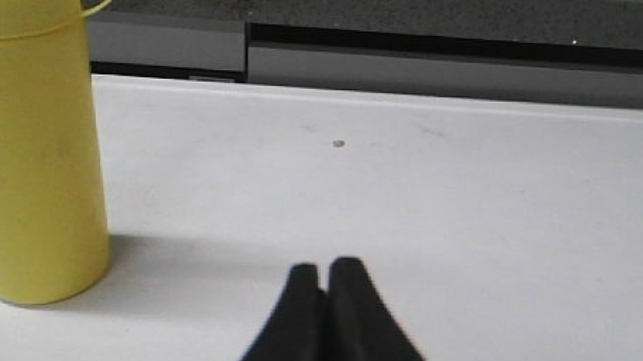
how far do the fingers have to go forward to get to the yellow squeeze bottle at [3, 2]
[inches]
7.2 inches
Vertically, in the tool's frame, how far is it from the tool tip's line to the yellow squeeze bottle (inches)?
0.7 inches up
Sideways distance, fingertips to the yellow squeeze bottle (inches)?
5.2 inches to the left
